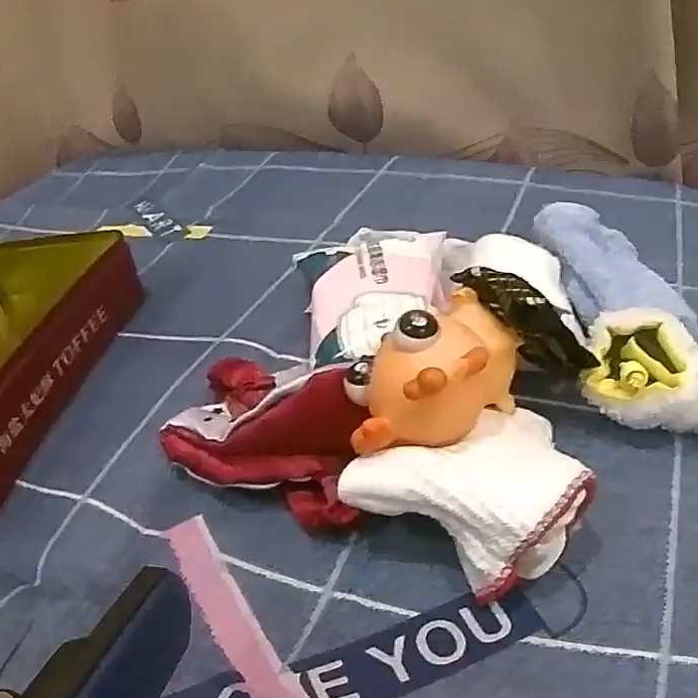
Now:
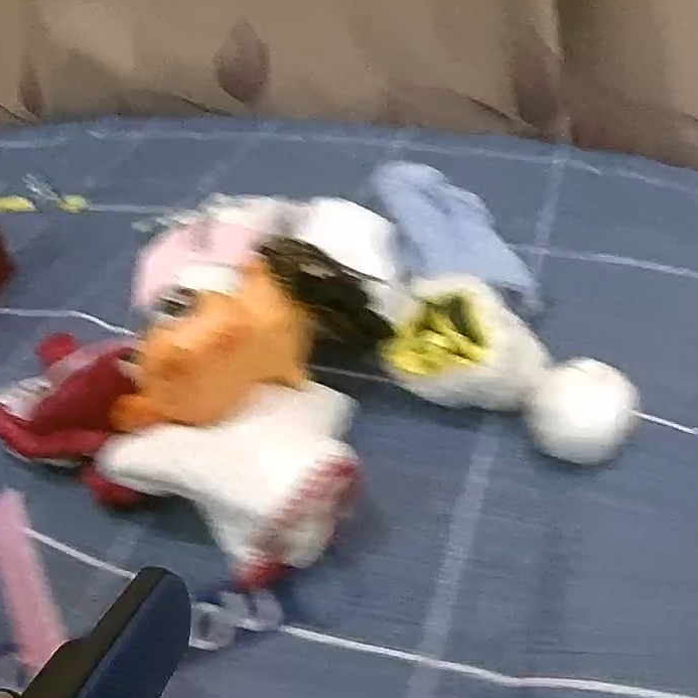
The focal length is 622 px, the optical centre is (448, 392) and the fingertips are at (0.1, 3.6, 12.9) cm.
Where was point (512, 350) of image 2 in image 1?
out of view
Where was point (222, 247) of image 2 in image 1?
[397, 276]
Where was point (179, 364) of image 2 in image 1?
[432, 384]
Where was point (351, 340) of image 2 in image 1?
[551, 369]
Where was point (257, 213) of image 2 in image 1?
[423, 244]
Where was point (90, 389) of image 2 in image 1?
[301, 412]
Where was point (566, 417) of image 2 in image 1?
out of view
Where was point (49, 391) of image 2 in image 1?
[240, 415]
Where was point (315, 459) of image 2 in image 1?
[571, 475]
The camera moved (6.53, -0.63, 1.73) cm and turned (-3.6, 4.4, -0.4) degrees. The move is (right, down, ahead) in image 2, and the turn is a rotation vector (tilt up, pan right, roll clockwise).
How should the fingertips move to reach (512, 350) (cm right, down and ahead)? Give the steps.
In image 1: out of view, so can't triangulate
Estimated depth ≈ 24.1 cm
Right of the camera = (x - centre x) × depth / focal length = (512 - 448) × 24.1 / 622 = 2.5 cm
Down from the camera = (y - centre y) × depth / focal length = (350 - 392) × 24.1 / 622 = -1.6 cm
Offset = (right, down, depth) - fingertips = (2.5, -1.6, 24.1) - (0.1, 3.6, 12.9) = (2.4, -5.2, 11.2) cm
Would the fingertips close on that exact spot? no
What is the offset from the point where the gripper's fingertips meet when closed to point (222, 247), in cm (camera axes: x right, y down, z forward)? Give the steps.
In image 1: (397, 276)
Lens distortion: too large to triangulate
Estimated depth ≈ 29.3 cm
Right of the camera ≈ -11.4 cm
Down from the camera ≈ -7.3 cm
Offset = (right, down, depth) - fingertips = (-11.4, -7.3, 29.3) - (0.1, 3.6, 12.9) = (-11.5, -10.9, 16.4) cm
Would the fingertips close on that exact spot? no
